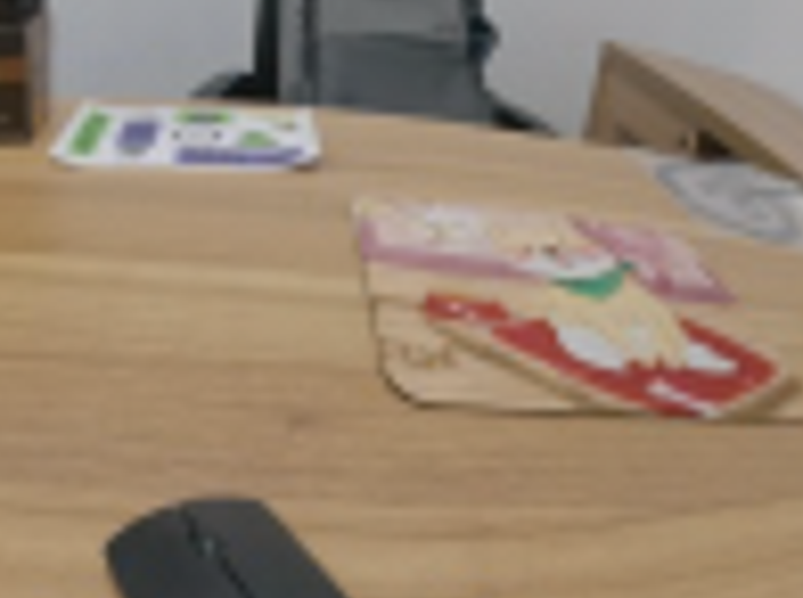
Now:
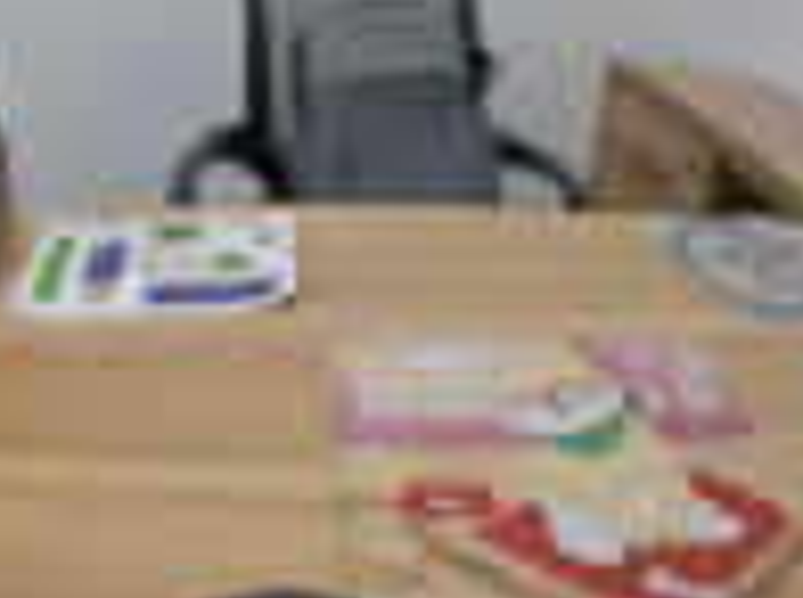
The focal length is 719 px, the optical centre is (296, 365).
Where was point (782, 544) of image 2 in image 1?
[770, 384]
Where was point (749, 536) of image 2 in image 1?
[740, 373]
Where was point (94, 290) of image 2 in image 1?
[128, 150]
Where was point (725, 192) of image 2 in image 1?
[707, 155]
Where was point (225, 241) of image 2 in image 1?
[249, 126]
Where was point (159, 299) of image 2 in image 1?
[191, 158]
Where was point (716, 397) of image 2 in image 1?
[701, 275]
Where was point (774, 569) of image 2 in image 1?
[765, 400]
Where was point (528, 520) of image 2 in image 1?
[538, 330]
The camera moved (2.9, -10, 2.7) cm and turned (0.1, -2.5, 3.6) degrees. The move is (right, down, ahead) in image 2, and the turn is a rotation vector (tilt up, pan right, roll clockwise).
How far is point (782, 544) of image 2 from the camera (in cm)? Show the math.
Match in image 1: (770, 384)
Lens distortion: too large to triangulate
Depth by eye ~ 30.4 cm
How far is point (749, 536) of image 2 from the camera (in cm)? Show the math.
Match in image 1: (740, 373)
Lens distortion: too large to triangulate
Depth by eye ~ 31.0 cm
